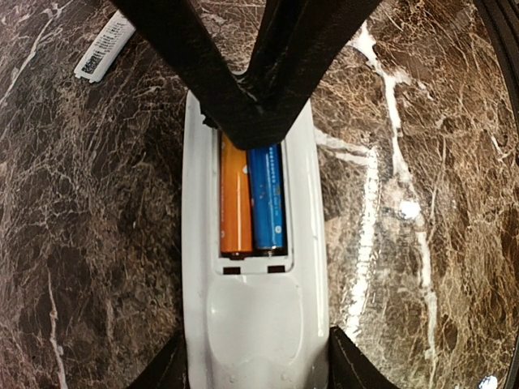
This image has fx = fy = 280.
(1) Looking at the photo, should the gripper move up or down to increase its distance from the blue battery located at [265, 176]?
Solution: down
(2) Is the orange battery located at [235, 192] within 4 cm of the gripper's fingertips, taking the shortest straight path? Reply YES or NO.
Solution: NO
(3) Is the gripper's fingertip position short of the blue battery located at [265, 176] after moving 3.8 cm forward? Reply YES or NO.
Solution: NO
